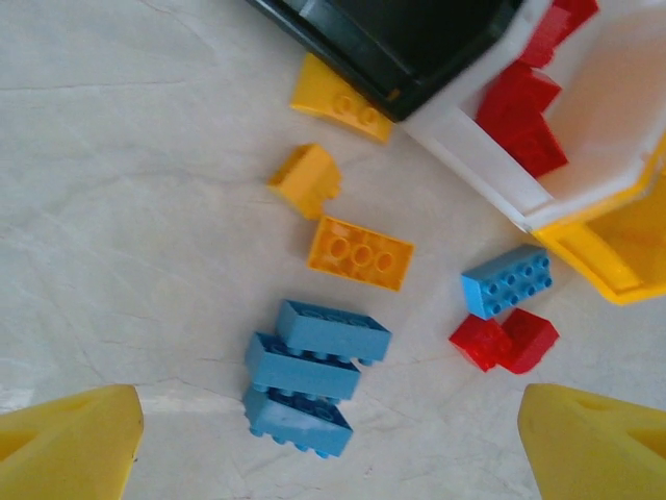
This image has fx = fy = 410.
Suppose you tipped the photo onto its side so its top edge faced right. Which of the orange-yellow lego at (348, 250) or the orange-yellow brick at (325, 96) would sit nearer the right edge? the orange-yellow brick
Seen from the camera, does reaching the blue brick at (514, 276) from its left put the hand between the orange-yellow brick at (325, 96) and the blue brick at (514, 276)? yes
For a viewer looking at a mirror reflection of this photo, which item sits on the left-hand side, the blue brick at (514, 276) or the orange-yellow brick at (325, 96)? the blue brick
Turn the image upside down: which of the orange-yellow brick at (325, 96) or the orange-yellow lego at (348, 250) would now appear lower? the orange-yellow brick
